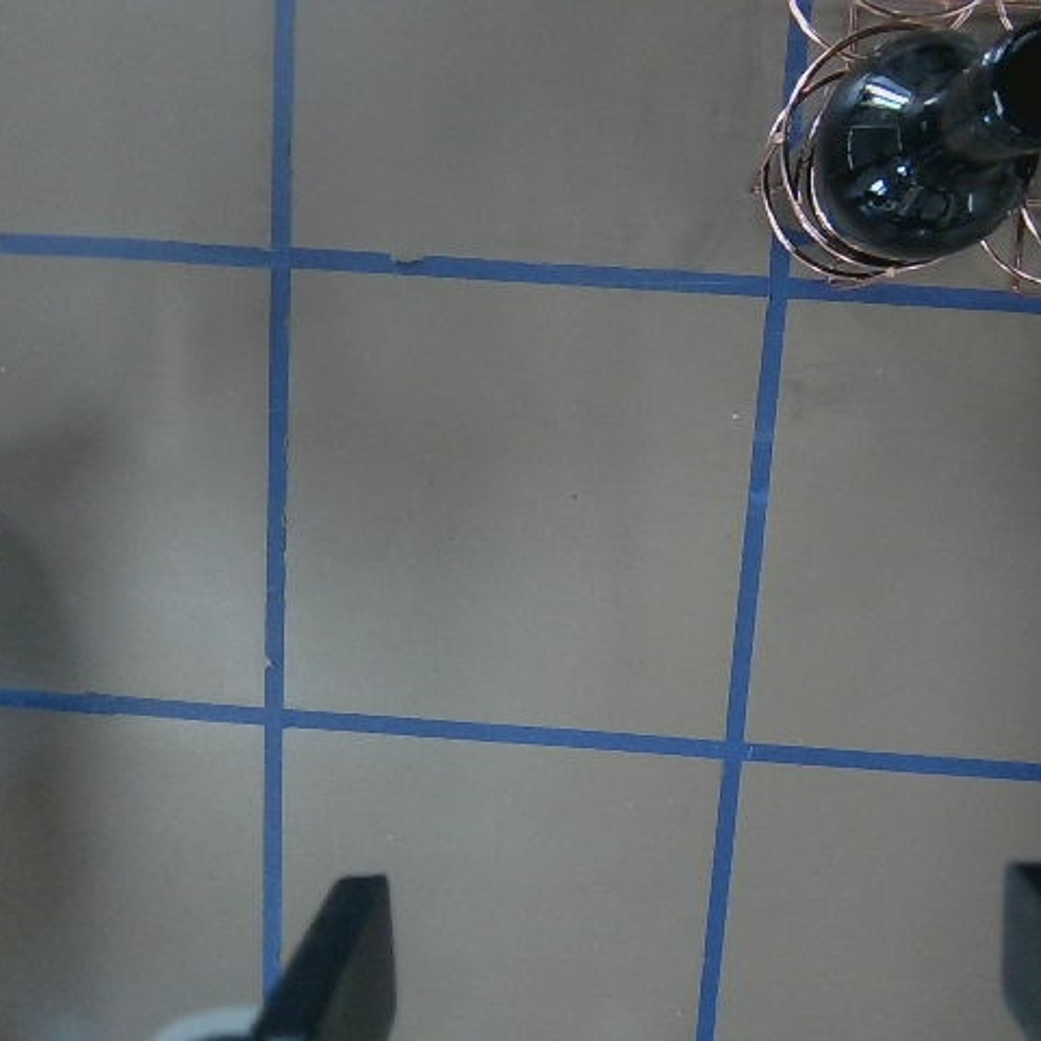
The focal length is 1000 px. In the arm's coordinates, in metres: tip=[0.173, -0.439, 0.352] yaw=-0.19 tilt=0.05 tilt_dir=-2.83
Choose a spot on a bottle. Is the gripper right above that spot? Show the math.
Bottle: at (931, 135)
Where the gripper would land: (672, 552)
Offset right in the image ~ 0.073 m
Offset up in the image ~ 0.149 m
Image right, in the arm's axes = (cos(yaw), sin(yaw)) = (cos(-0.19), sin(-0.19)) = (0.982, -0.189)
Image up, in the arm's axes = (-sin(yaw), cos(yaw)) = (0.189, 0.982)
Move = offset right * image right + offset up * image up = 0.073 * (0.982, -0.189) + 0.149 * (0.189, 0.982) = (0.100, 0.133) m
New position = tip + move = (0.173, -0.439) + (0.100, 0.133) = (0.273, -0.306) m
Length of the move = sqrt(0.100**2 + 0.133**2) = 0.166 m
Lined up (within 0.02 m)? 0.166 >= 0.02, so no
